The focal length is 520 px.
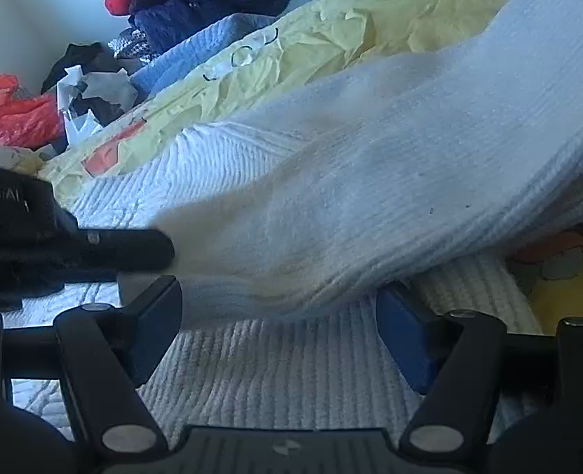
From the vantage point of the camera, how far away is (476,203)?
13.4cm

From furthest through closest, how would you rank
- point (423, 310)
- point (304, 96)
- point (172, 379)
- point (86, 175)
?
point (86, 175) > point (304, 96) > point (172, 379) > point (423, 310)

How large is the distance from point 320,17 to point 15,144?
666 mm

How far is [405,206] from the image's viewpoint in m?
0.154

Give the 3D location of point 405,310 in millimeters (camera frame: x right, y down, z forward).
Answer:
(24, 16, 109)

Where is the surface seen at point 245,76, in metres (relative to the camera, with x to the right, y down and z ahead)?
(-0.042, -0.148, 0.468)

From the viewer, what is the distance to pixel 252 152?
305 millimetres

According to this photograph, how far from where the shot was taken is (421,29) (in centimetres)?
33.1

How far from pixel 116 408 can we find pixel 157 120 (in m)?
0.530

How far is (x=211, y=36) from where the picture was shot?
2.601 ft

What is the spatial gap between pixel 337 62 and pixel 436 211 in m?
0.255

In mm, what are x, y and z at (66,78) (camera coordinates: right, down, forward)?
(-394, -267, 821)

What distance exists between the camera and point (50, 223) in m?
0.149

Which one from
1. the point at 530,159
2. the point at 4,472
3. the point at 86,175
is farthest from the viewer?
the point at 86,175

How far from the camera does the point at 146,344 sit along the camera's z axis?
0.106 meters

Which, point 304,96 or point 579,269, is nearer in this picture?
point 579,269

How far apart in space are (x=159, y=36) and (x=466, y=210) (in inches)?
61.29

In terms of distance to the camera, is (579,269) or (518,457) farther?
(579,269)

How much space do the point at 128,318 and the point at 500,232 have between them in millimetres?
92

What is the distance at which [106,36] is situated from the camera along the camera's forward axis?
248.7 cm

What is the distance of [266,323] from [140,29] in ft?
5.334

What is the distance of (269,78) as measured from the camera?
0.437 meters

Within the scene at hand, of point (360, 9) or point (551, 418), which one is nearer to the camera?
point (551, 418)
